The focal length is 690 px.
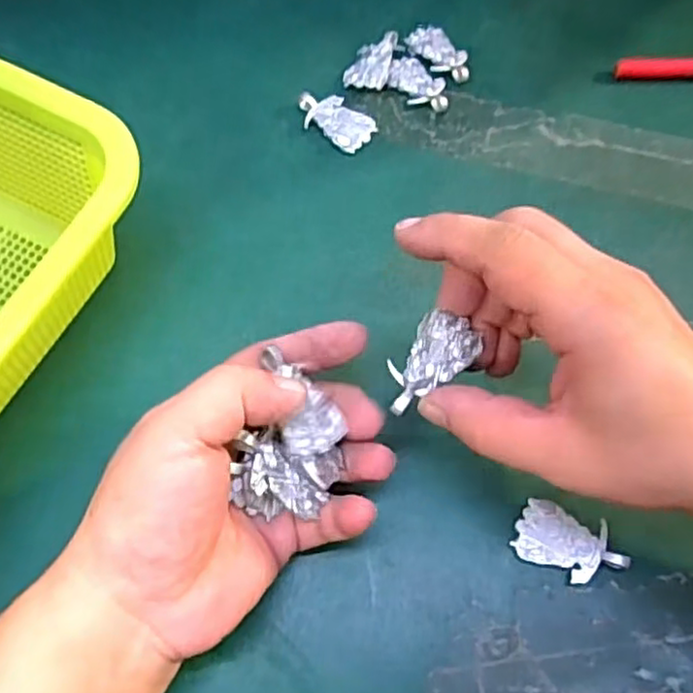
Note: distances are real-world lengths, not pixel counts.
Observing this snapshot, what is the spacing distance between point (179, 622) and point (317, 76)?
0.288 m

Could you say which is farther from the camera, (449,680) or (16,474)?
(16,474)

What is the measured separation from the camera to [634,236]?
0.338 metres

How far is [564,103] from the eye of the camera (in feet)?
1.219

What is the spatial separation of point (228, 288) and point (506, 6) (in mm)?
232

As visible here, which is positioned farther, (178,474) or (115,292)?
(115,292)

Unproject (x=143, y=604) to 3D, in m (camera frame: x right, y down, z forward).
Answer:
(-0.062, 0.078, 0.210)

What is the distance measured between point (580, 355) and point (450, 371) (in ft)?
0.193

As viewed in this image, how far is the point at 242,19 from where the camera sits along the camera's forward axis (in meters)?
0.398

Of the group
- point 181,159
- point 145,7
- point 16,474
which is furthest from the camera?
point 145,7

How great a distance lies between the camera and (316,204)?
344mm

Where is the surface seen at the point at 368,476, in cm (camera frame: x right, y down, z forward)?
(0.8, 4.7, 25.2)

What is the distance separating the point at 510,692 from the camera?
258 mm

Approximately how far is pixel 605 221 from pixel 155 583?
0.860 feet

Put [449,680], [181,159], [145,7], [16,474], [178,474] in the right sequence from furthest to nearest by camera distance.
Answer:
[145,7]
[181,159]
[16,474]
[449,680]
[178,474]

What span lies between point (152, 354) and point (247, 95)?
156mm

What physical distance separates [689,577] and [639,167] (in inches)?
7.85

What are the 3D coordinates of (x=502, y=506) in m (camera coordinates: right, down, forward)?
(0.064, 0.065, 0.284)

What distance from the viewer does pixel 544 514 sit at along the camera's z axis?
28.0 centimetres

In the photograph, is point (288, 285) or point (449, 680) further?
point (288, 285)

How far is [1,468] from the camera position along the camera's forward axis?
289 mm

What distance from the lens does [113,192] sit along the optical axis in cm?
26.1

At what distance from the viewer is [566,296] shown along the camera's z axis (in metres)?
0.207
